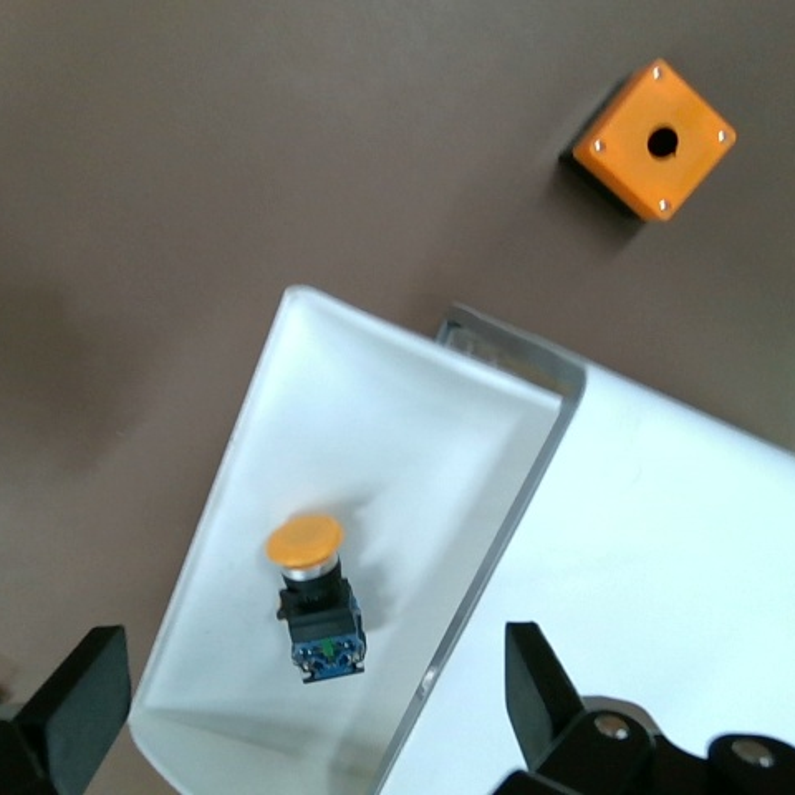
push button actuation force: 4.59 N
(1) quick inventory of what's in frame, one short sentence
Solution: An open white drawer with an orange-topped push button inside, an orange and black box with a hole, and black gripper fingers.
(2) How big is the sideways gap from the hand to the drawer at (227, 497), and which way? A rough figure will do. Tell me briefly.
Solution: Roughly 0.06 metres left.
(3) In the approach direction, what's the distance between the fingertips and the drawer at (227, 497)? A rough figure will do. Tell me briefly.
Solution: 0.17 metres ahead.
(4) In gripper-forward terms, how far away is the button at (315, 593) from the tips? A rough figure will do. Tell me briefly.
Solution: Approximately 0.15 metres.
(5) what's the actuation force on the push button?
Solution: 4.59 N
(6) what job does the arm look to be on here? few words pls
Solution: Putting parts in or out of a drawer
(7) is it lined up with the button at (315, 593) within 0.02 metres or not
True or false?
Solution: False
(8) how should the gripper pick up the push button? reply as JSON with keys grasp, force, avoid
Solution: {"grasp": "sides of the black body", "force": "gentle", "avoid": "pressing the cap or squeezing the contact block terminals"}
